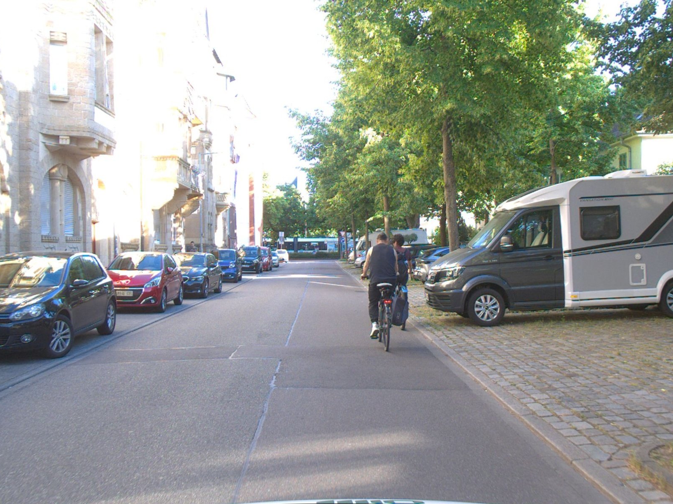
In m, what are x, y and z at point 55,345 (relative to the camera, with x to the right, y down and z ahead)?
(-4.00, 1.27, 9.67)

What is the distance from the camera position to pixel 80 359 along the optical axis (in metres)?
10.2

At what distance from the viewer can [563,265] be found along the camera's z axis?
12.8 metres

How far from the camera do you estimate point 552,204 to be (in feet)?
42.3

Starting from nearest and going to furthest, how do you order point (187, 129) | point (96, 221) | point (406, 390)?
point (406, 390) < point (96, 221) < point (187, 129)

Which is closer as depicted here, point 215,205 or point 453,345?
point 453,345

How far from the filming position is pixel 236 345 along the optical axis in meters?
10.9

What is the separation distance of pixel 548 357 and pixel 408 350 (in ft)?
6.87

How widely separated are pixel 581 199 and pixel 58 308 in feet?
29.8

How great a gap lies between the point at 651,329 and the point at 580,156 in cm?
1719

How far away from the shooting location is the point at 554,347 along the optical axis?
1007 centimetres

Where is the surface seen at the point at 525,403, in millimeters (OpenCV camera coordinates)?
(1881, 1442, 6783)

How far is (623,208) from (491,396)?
275 inches

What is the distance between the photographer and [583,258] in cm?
1277

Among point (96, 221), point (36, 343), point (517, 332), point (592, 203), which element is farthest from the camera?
point (96, 221)

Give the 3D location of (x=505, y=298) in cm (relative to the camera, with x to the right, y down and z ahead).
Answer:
(319, 84, 1283)

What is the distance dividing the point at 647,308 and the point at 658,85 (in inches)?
177

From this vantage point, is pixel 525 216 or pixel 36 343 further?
pixel 525 216

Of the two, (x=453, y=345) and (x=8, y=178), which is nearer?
(x=453, y=345)

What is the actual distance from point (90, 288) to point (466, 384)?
6152 mm

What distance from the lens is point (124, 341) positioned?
39.7 ft

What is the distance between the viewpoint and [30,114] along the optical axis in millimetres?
17321

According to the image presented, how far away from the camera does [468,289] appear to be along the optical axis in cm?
1281
